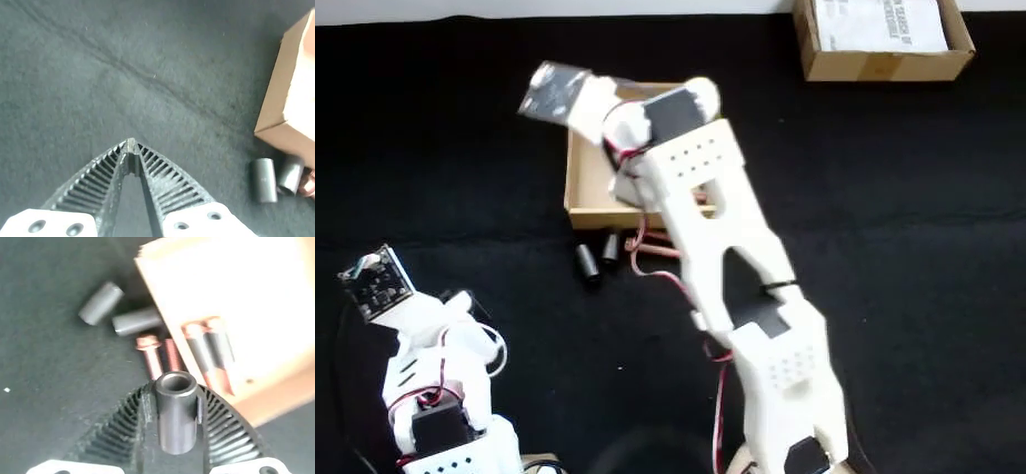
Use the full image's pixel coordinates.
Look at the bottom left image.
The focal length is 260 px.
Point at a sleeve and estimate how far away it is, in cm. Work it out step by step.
Pixel: (177, 416)
Opposite edges: (175, 372), (181, 453)
Size in the image = √((181 - 175)² + (453 - 372)²) = 81 px
True size ≈ 4.1 cm
Distance = focal length × true size / size in the image = 260 × 4.1 / 81 = 13.2 cm
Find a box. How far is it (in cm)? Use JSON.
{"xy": [276, 301], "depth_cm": 25.4}
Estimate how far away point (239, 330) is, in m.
0.252
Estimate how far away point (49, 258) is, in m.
0.206
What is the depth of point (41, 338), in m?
0.216
